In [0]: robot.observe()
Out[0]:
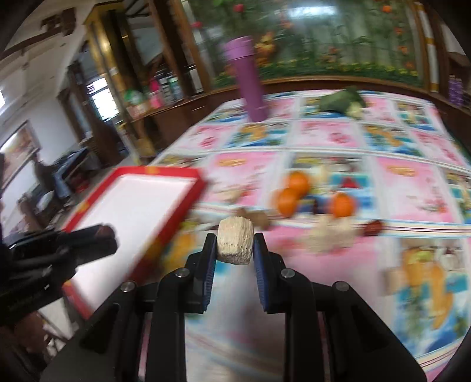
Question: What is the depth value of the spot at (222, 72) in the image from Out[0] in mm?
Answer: 1263 mm

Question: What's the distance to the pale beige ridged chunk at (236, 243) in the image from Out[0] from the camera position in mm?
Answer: 109 mm

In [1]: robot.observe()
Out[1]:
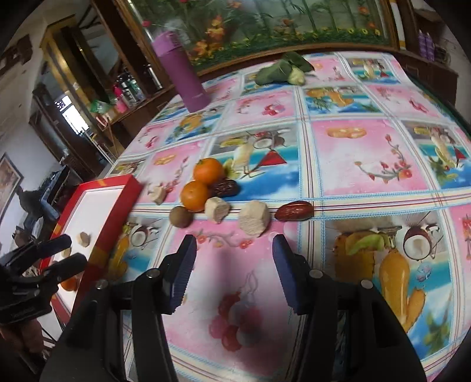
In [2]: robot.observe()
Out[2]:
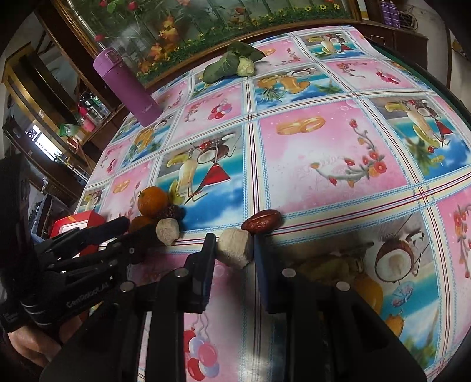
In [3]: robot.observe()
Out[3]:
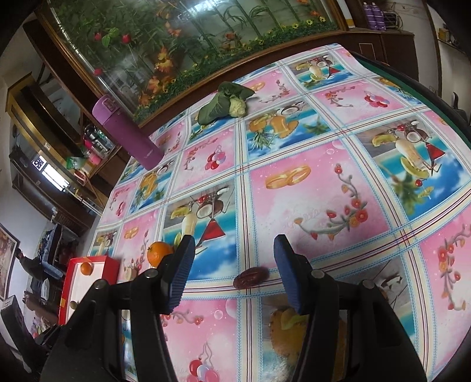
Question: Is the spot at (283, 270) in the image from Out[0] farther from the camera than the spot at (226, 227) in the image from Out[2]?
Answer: nope

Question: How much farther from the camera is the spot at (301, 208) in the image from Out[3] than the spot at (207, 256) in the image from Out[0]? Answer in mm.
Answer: 74 mm

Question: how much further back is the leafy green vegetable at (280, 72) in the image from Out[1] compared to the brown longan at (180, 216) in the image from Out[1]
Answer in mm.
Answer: 149 mm

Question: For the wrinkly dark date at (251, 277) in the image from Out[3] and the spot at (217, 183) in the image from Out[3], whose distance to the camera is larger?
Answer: the spot at (217, 183) in the image from Out[3]

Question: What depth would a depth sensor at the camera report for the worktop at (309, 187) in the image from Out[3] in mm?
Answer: 177 mm

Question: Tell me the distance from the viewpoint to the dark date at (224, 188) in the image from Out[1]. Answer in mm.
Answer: 186 mm

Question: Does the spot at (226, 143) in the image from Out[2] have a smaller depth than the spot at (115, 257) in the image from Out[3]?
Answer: yep

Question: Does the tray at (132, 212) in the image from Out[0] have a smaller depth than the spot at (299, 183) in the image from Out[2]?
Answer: nope

